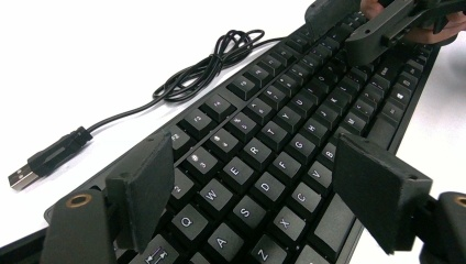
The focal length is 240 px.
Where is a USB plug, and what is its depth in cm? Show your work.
Location: (47, 160)
Endpoints: (43, 150), (55, 167)
Size in the image = sqrt((55 - 43)^2 + (167 - 150)^2) = 21 px
Physical size: about 1.2 cm
Distance = focal length * physical size / size in the image = 240 * 1.2 / 21 = 13.7 cm
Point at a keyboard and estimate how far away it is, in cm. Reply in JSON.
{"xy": [256, 211], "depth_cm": 12.5}
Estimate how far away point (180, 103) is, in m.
0.19
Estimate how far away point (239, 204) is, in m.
0.13
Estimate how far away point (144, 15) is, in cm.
25.2
